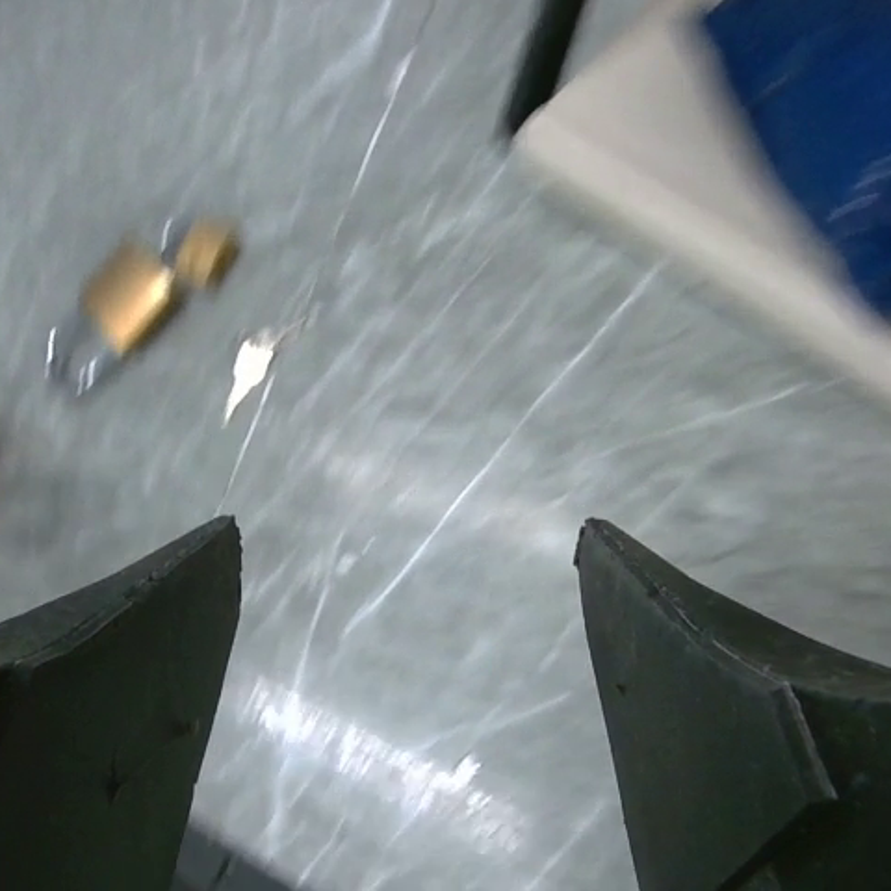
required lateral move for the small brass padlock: left
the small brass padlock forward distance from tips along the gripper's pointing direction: 10.7in
